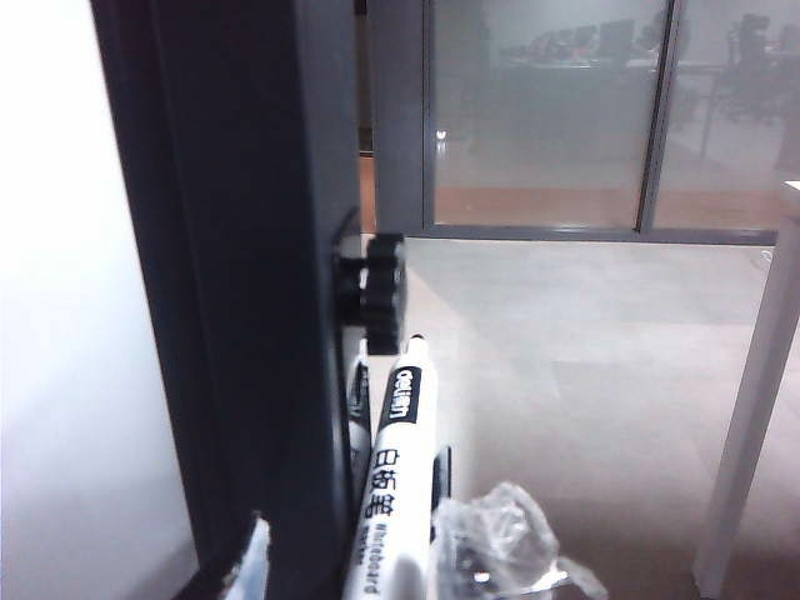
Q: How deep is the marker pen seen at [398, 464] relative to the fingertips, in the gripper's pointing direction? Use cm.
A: 2.2 cm.
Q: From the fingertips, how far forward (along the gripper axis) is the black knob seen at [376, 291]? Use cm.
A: 1.7 cm.
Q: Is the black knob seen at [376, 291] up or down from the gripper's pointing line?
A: Up.
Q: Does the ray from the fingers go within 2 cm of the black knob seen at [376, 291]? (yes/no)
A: No.
